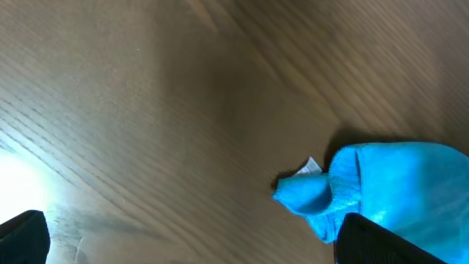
The distance from the fingertips to the cloth seen at column 409, row 184 is 0.34 metres.
